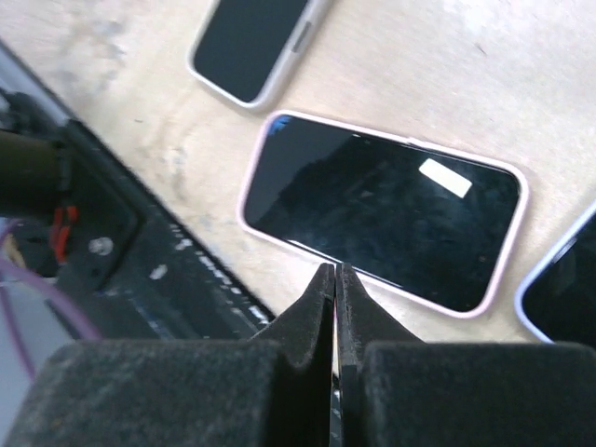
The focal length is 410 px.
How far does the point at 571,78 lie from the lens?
0.173 metres

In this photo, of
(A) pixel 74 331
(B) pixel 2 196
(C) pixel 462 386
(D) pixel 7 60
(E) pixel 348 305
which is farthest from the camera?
(D) pixel 7 60

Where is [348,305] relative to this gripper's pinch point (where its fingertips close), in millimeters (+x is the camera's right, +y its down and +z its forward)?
(-1, 3, -49)

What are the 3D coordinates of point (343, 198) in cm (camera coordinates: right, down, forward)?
(2.5, -1.3, 21.6)

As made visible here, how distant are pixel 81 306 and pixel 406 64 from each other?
0.287m

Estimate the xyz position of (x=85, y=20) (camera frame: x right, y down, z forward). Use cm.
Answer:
(-17.7, -17.0, 35.9)

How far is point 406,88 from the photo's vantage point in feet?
0.698

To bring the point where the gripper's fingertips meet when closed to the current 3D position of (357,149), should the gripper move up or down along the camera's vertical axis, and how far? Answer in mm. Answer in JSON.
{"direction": "up", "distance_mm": 57}

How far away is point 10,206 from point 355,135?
0.249 meters

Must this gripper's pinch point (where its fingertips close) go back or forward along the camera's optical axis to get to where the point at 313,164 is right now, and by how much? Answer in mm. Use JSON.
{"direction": "forward", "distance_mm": 78}

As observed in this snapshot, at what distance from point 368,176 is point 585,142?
101 mm

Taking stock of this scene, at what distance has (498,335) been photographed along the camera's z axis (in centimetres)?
18.1

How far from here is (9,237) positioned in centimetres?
38.1

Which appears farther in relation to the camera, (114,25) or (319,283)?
(114,25)

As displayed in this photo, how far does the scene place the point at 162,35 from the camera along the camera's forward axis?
311 mm

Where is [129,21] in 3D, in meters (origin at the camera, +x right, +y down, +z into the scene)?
(-0.130, -0.157, 0.330)

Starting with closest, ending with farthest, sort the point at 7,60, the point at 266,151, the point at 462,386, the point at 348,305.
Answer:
1. the point at 462,386
2. the point at 348,305
3. the point at 266,151
4. the point at 7,60

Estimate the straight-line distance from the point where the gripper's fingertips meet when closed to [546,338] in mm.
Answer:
98

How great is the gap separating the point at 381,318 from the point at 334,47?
19.2 cm

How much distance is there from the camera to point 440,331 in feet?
0.641

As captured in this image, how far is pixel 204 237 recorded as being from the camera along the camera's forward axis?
27.6 cm

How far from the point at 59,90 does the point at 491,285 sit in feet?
1.245

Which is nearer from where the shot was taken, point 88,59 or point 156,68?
point 156,68

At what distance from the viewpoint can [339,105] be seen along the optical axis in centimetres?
23.2

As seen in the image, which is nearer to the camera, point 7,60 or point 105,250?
point 105,250

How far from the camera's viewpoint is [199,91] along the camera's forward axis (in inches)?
11.35

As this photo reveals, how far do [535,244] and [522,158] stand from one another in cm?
4.1
